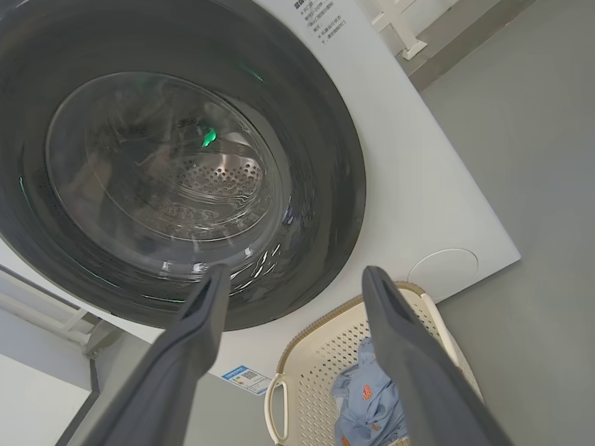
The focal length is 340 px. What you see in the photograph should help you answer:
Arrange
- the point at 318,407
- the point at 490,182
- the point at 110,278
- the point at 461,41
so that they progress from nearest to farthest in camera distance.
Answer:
the point at 110,278, the point at 318,407, the point at 490,182, the point at 461,41

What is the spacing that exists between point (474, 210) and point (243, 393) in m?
0.61

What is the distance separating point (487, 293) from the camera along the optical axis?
0.52m

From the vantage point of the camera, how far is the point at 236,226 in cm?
48.5

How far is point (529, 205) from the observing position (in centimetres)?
56.4

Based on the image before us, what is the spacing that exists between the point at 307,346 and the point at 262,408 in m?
0.23

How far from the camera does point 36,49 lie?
0.986 feet

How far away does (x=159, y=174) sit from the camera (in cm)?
44.4

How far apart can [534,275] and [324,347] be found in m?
0.33

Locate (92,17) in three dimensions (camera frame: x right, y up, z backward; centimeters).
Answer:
(-17.9, 18.0, -28.3)

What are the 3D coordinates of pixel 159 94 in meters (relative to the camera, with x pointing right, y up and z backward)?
(-0.152, 0.141, -0.366)

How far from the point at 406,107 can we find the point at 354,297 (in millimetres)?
294

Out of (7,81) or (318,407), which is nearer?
(7,81)

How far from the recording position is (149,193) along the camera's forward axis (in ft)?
1.50

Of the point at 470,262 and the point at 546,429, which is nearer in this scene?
the point at 546,429

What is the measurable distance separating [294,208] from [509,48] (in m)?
0.85

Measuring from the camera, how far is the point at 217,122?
396 mm

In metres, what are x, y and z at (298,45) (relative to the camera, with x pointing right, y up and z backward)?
(0.001, 0.152, -0.288)

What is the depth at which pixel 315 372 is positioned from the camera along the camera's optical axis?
57.4 centimetres

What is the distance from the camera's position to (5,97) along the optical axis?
0.32m

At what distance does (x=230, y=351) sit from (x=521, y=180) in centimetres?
59.9

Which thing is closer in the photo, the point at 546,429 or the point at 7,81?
the point at 7,81

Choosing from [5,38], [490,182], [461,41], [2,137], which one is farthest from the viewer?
[461,41]
